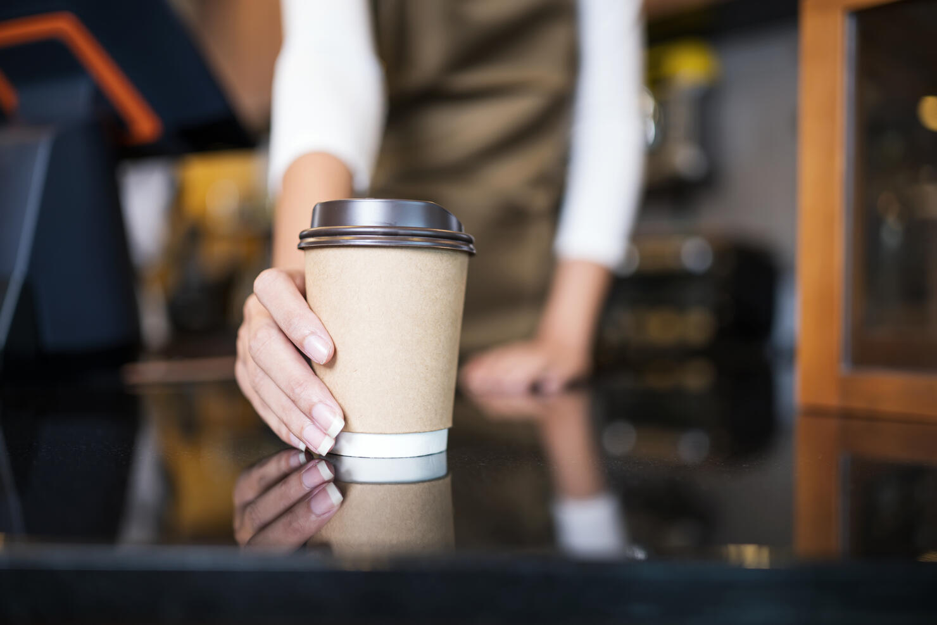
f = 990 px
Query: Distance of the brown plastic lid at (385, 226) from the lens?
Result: 48.6 centimeters
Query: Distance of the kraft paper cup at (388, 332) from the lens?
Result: 50.5 centimeters
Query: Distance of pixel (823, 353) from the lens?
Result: 71.6 centimeters
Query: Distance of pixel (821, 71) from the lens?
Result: 71.5 centimeters
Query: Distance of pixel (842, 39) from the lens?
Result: 70.5 centimeters
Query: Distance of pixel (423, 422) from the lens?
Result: 52.6 centimeters
